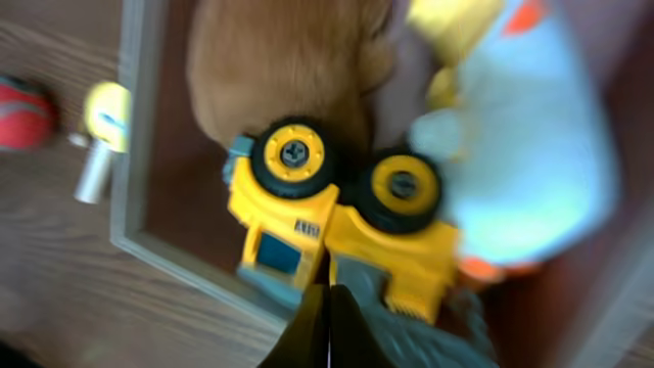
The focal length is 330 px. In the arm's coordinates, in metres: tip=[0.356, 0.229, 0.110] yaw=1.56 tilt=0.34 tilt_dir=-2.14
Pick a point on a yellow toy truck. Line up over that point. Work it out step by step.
Yellow toy truck: pixel (375, 228)
Spot straight below the gripper: (346, 259)
Offset right in the image ≈ 0.009 m
Offset up in the image ≈ 0.011 m
Image right, in the arm's axes = (cos(yaw), sin(yaw)) = (cos(1.56), sin(1.56)) = (0.011, 1.000)
Image up, in the arm's axes = (-sin(yaw), cos(yaw)) = (-1.000, 0.011)
Move = offset right × image right + offset up × image up = 0.009 × (0.011, 1.000) + 0.011 × (-1.000, 0.011) = (-0.011, 0.009) m
New position = tip + move = (0.356, 0.229) + (-0.011, 0.009) = (0.345, 0.238) m
Distance to move = √((-0.011)² + 0.009²) = 0.014 m
Lined up to begin with (within 0.02 m)? 0.014 < 0.02, so yes
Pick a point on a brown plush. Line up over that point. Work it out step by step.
Brown plush: pixel (289, 56)
Spot straight below the gripper: (346, 259)
Offset right in the image ≈ -0.031 m
Offset up in the image ≈ 0.073 m
Image right, in the arm's axes = (cos(yaw), sin(yaw)) = (cos(1.56), sin(1.56)) = (0.011, 1.000)
Image up, in the arm's axes = (-sin(yaw), cos(yaw)) = (-1.000, 0.011)
Move = offset right × image right + offset up × image up = -0.031 × (0.011, 1.000) + 0.073 × (-1.000, 0.011) = (-0.073, -0.030) m
New position = tip + move = (0.356, 0.229) + (-0.073, -0.030) = (0.283, 0.199) m
Distance to move = √((-0.073)² + (-0.030)²) = 0.079 m
Lined up to begin with (within 0.02 m)? 0.079 ≥ 0.02, so no
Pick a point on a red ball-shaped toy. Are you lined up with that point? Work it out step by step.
Red ball-shaped toy: pixel (26, 107)
Spot straight below the gripper: (346, 259)
Offset right in the image ≈ -0.264 m
Offset up in the image ≈ 0.049 m
Image right, in the arm's axes = (cos(yaw), sin(yaw)) = (cos(1.56), sin(1.56)) = (0.011, 1.000)
Image up, in the arm's axes = (-sin(yaw), cos(yaw)) = (-1.000, 0.011)
Move = offset right × image right + offset up × image up = -0.264 × (0.011, 1.000) + 0.049 × (-1.000, 0.011) = (-0.052, -0.263) m
New position = tip + move = (0.356, 0.229) + (-0.052, -0.263) = (0.304, -0.034) m
Distance to move = √((-0.052)² + (-0.263)²) = 0.268 m
Lined up (within 0.02 m)? 0.268 ≥ 0.02, so no
